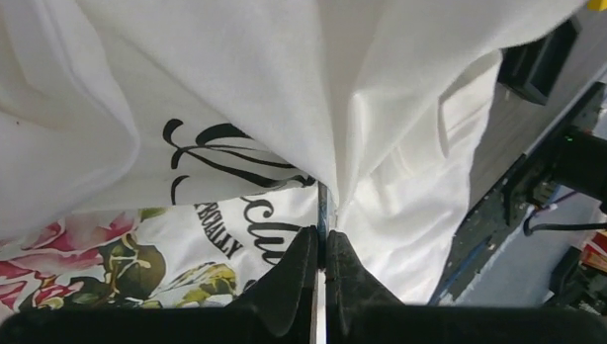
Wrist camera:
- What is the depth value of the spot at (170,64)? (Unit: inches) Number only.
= 5.2
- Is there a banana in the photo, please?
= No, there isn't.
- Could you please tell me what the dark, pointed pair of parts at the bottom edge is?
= Those are the gripper's fingers or jaws.
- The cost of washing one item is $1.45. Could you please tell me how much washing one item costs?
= It costs $1.45.
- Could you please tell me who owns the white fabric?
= I'm sorry, but the photo can't tell me who owns it.
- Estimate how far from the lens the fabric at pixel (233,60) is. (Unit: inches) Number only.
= 5.2
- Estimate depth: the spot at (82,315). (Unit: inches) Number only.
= 1.3
